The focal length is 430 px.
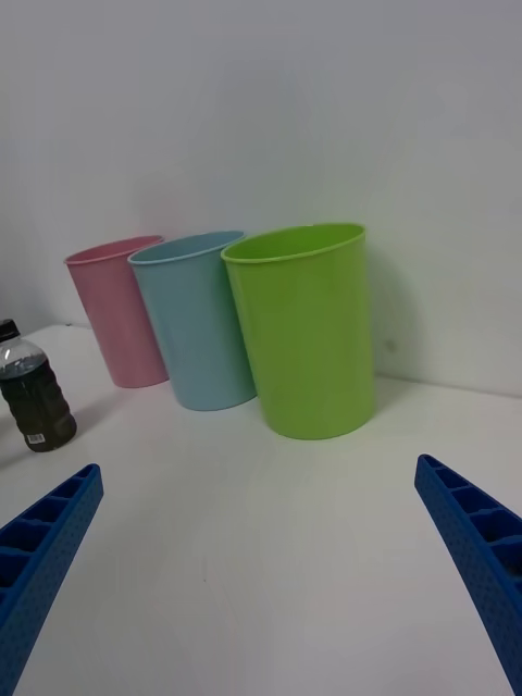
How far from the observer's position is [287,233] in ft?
1.817

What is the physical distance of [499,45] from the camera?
0.376m

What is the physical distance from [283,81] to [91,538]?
55.0 centimetres

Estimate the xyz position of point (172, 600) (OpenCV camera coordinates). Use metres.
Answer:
(-0.069, 0.206, 0.349)

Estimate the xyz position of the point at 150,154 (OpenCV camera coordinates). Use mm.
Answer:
(-169, -314, 679)

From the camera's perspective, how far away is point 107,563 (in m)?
0.395

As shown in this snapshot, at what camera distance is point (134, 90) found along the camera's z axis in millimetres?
644

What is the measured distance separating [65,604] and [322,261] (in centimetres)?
38.2

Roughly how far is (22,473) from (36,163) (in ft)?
2.177

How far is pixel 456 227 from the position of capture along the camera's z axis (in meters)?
0.465

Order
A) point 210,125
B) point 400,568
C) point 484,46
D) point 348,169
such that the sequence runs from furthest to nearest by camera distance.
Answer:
point 210,125, point 348,169, point 484,46, point 400,568

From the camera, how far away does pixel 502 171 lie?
0.417m

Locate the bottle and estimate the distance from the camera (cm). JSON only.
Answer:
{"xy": [33, 393], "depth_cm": 55.1}

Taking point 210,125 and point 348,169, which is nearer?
point 348,169

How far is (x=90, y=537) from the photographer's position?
0.426 meters

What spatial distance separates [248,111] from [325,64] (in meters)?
0.117

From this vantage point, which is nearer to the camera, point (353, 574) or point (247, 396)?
point (353, 574)

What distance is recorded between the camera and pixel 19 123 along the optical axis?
0.851 m
